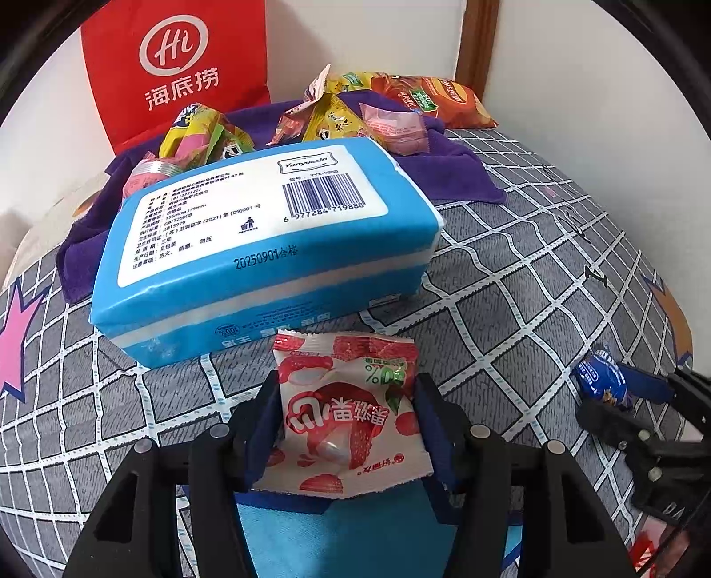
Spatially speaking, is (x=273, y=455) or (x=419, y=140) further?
(x=419, y=140)

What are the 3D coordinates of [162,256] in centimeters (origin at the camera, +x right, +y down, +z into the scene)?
(-7.2, -2.0, 8.5)

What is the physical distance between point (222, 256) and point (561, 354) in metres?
0.185

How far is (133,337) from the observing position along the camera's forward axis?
0.090 metres

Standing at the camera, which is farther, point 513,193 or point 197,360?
point 513,193

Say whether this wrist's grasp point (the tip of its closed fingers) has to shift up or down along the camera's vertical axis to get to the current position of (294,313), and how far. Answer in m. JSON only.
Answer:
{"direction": "up", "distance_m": 0.032}

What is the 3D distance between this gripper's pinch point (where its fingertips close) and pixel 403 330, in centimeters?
3.6

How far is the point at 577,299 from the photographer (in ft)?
0.504

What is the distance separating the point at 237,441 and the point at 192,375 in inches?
2.57

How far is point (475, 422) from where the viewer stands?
10.9 centimetres

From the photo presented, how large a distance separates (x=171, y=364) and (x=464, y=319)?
0.158m

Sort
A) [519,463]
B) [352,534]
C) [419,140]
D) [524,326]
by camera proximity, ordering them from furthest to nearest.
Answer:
[419,140] → [524,326] → [352,534] → [519,463]

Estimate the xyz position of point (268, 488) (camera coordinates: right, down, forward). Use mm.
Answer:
(-29, 63, 78)

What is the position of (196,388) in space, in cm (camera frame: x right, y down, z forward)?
(-7.4, 3.9, 11.3)

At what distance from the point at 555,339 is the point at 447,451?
0.122 m

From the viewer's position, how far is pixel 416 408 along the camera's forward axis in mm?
102

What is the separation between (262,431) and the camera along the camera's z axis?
78 millimetres

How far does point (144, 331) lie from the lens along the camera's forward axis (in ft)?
0.297

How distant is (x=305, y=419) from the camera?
0.301 feet

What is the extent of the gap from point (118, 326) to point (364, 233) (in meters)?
0.107

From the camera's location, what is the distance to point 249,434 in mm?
72

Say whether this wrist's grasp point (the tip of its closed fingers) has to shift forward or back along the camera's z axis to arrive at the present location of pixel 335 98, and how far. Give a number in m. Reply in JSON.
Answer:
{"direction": "forward", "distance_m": 0.039}

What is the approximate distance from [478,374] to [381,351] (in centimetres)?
5.4

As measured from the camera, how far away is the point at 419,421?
98 mm

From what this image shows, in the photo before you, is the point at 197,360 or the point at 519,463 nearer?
the point at 519,463

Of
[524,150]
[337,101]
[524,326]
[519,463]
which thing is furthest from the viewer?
[524,150]

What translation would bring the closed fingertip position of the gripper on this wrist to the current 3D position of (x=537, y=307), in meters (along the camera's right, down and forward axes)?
(0.122, -0.035, 0.018)
